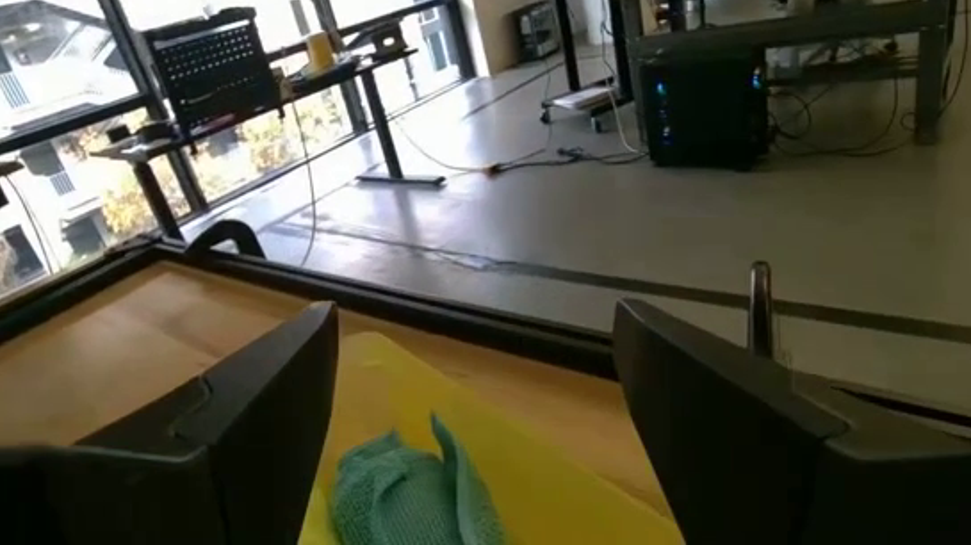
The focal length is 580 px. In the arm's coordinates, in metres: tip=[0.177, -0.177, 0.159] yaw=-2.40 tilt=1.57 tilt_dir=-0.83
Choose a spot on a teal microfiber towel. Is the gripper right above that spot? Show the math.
Teal microfiber towel: at (410, 499)
Where the gripper would land: below the picture
Offset right in the picture: about -0.049 m
Offset up in the picture: about 0.091 m
Picture right, in the arm's axes = (cos(yaw), sin(yaw)) = (cos(-2.40), sin(-2.40)) = (-0.737, -0.675)
Picture up, in the arm's axes = (-sin(yaw), cos(yaw)) = (0.675, -0.737)
Move = offset right * picture right + offset up * picture up = -0.049 * (-0.737, -0.675) + 0.091 * (0.675, -0.737) = (0.098, -0.034) m
Goal = tip + move = (0.177, -0.177) + (0.098, -0.034) = (0.275, -0.211) m
Length of the move = sqrt(0.098^2 + (-0.034)^2) = 0.104 m
Lined up (within 0.02 m)? 0.104 >= 0.02, so no
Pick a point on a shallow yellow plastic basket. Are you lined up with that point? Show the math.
Shallow yellow plastic basket: at (562, 508)
Where the gripper would land: below the picture
Offset right in the picture: about 0.012 m
Offset up in the picture: about 0.088 m
Picture right, in the arm's axes = (cos(yaw), sin(yaw)) = (cos(-2.40), sin(-2.40)) = (-0.737, -0.675)
Picture up, in the arm's axes = (-sin(yaw), cos(yaw)) = (0.675, -0.737)
Move = offset right * picture right + offset up * picture up = 0.012 * (-0.737, -0.675) + 0.088 * (0.675, -0.737) = (0.051, -0.073) m
Goal = tip + move = (0.177, -0.177) + (0.051, -0.073) = (0.228, -0.250) m
Length of the move = sqrt(0.051^2 + (-0.073)^2) = 0.089 m
Lined up (within 0.02 m)? 0.089 >= 0.02, so no
